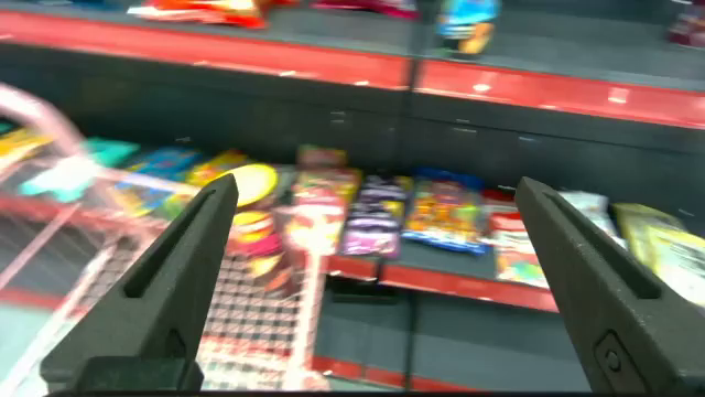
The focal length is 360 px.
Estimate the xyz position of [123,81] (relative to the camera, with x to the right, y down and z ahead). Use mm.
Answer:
(-579, -317, 899)

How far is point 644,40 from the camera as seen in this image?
572mm

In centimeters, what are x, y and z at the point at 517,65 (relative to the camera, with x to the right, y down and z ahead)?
(20.6, -17.6, 44.6)

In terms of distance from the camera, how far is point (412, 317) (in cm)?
107.9

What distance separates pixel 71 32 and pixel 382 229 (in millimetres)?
629

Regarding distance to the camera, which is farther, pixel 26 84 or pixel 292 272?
pixel 26 84

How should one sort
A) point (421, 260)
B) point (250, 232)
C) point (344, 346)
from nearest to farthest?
point (250, 232)
point (421, 260)
point (344, 346)

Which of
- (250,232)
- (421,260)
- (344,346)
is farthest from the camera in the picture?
(344,346)

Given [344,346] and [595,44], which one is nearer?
[595,44]

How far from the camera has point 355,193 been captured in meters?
0.853

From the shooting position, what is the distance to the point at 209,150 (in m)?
0.992

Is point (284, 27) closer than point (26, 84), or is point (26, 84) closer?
point (284, 27)

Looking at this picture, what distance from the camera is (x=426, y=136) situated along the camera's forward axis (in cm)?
85.7

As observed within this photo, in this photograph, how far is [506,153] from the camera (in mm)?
855

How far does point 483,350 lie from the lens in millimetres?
1027

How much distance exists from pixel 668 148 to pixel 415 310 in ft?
2.416

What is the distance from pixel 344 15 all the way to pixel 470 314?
2.963ft

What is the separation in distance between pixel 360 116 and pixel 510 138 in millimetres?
351

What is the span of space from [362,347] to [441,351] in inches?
8.75

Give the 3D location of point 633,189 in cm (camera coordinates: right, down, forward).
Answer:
(68.1, -4.2, 86.4)

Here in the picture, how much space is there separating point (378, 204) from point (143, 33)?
0.540 m

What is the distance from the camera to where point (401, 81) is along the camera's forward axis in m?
0.468

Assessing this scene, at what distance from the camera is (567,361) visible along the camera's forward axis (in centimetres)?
102.1
